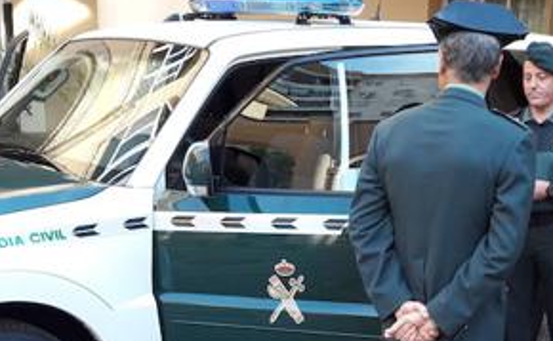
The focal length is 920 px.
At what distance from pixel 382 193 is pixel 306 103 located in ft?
4.15

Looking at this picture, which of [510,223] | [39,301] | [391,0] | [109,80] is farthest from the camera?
[391,0]

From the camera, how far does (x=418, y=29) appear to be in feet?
14.7

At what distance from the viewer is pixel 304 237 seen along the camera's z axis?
371 centimetres

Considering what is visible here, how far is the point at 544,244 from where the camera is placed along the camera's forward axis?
423 cm

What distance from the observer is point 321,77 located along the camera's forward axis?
4.07 meters

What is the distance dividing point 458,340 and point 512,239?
36 centimetres

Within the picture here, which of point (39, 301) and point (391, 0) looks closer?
point (39, 301)

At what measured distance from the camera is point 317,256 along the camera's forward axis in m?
3.72

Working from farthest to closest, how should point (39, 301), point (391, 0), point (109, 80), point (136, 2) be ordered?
point (391, 0) → point (136, 2) → point (109, 80) → point (39, 301)

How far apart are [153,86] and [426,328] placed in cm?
182

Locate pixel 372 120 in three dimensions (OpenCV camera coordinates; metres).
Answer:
(0.43, -0.22, 4.12)

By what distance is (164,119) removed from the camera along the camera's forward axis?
12.6 ft

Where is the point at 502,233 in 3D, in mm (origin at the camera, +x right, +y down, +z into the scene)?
(656, 182, 2637)

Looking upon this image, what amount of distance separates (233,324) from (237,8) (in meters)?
1.58

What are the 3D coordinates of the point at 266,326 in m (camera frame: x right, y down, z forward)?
(-0.04, 0.64, 3.74)

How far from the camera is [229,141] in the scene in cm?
389

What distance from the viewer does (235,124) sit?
3902 millimetres

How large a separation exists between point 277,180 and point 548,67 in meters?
1.35

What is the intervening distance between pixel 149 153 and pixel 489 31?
5.13ft

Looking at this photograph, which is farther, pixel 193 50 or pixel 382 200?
pixel 193 50

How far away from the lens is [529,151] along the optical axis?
2.70 meters

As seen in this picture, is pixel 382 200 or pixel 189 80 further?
pixel 189 80
